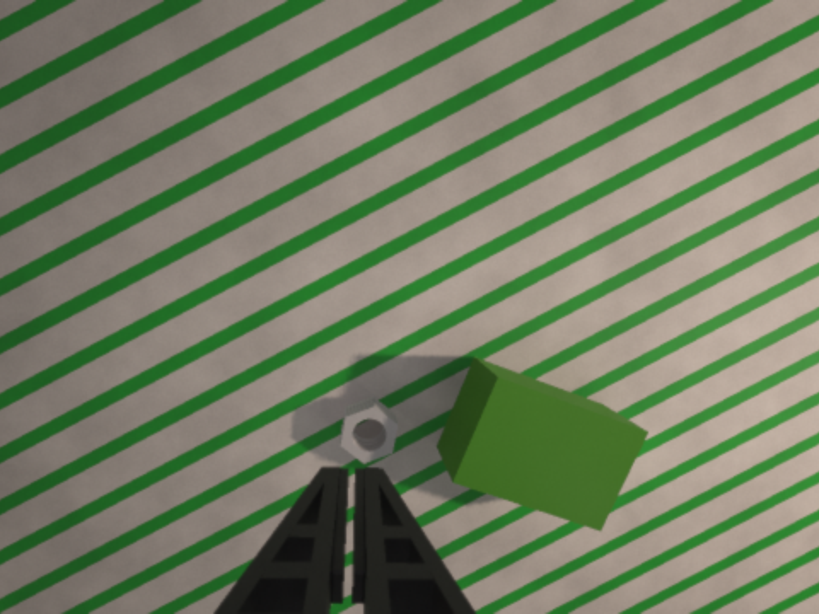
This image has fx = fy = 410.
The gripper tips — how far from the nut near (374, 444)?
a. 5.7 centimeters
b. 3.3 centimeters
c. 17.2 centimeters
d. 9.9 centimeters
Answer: d
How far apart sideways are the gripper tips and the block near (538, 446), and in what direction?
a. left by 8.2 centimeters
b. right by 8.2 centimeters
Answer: b
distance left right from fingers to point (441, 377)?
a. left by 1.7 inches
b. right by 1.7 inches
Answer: b
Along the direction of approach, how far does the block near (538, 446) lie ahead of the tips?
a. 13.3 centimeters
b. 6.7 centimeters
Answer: b
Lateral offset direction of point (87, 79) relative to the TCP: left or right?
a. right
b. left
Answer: b
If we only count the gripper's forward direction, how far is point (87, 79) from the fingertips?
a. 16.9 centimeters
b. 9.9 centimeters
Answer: b
